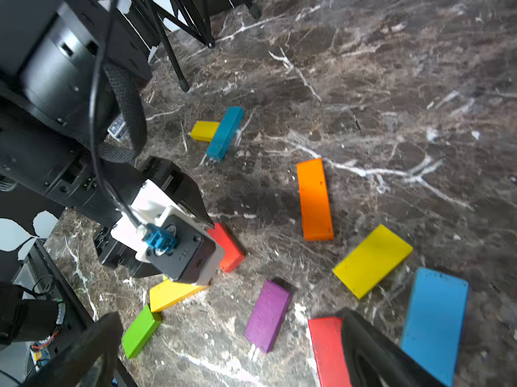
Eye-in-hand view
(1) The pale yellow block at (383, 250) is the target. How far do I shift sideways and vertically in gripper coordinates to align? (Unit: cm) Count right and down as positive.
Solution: (13.8, 3.6)
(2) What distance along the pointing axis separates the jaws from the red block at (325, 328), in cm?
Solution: 6.2
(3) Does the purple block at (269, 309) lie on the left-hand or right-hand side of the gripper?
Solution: right
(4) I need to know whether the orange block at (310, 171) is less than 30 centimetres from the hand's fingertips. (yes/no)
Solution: yes
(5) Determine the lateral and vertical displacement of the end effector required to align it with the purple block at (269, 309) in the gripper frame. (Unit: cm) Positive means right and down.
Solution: (4.2, 10.6)
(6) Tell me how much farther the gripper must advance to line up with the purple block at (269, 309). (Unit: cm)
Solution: 8.9
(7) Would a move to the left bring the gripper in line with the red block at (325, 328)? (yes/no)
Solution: no
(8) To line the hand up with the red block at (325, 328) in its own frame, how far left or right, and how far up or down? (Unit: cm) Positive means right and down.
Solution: (8.6, 9.3)
